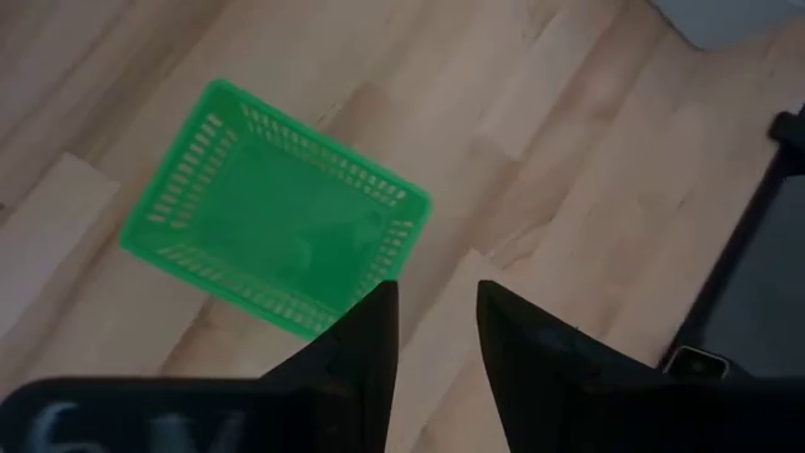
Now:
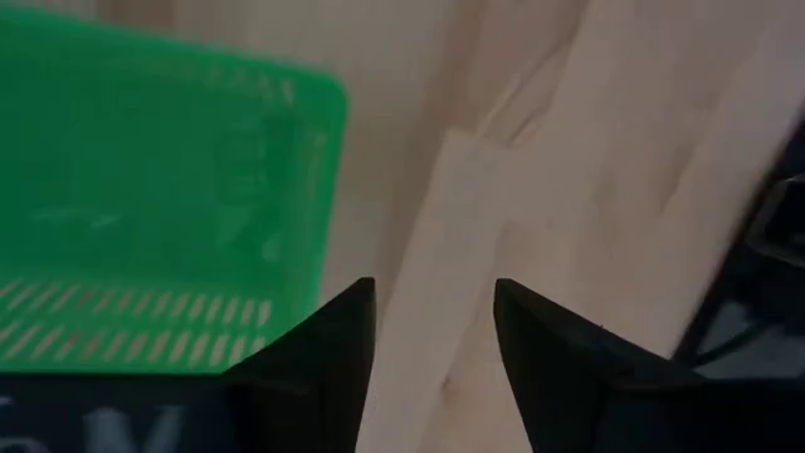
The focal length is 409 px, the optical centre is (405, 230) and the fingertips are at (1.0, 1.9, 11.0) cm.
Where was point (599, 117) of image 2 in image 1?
[561, 272]
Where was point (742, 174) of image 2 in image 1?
[658, 333]
